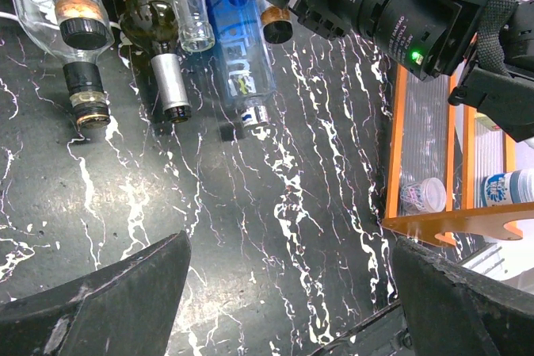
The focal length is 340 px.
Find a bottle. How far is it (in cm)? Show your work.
Pixel: (246, 77)
Endpoints: (220, 66), (268, 56)
Size in the image = sqrt((268 - 220)^2 + (66 - 56)^2) = 49 px
Actual size ≈ 6.2 cm
Distance from the camera = focal length * actual size / size in the image = 340 * 6.2 / 49 = 43.0 cm
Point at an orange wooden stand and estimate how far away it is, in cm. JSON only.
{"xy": [485, 221], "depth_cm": 47.6}
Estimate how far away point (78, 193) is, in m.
0.347
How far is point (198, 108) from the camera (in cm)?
43.6
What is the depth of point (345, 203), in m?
0.560
